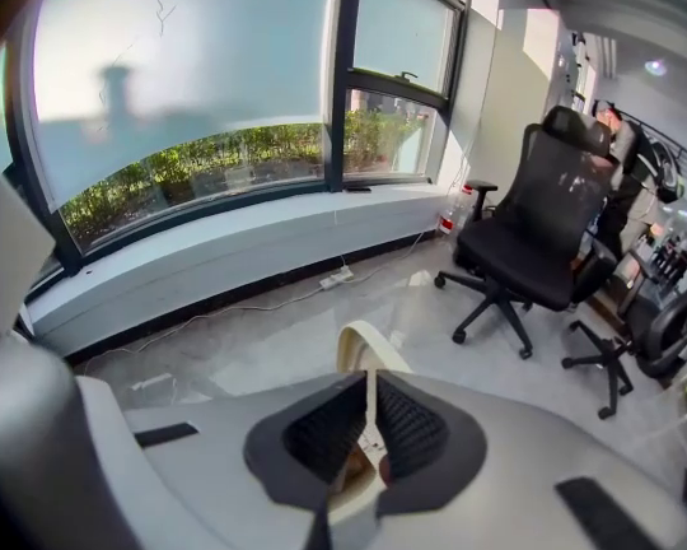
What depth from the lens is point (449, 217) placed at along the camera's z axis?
118.4 centimetres

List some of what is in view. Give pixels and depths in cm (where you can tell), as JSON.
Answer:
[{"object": "long curved window", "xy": [177, 74]}, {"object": "black office chair", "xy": [533, 228], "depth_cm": 64.6}]

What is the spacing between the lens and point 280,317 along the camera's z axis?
913 mm

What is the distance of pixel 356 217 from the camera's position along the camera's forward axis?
1.002 meters

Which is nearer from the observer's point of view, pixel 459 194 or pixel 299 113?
pixel 299 113

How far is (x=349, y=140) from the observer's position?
42.53 inches

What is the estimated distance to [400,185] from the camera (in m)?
1.306

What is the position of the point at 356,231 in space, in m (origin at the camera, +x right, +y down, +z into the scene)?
(0.072, -0.247, 1.060)

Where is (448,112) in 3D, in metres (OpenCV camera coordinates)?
(0.733, -1.217, 1.032)

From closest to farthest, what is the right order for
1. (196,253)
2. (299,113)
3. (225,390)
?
(225,390)
(196,253)
(299,113)

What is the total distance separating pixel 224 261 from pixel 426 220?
4.183ft

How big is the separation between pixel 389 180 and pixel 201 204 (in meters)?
1.205

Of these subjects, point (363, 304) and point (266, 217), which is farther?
point (363, 304)

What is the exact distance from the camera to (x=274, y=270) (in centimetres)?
97.1

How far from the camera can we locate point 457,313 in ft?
2.925

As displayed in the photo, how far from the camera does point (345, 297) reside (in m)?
1.003

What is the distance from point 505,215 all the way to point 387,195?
689 millimetres

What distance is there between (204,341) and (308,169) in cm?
109.0
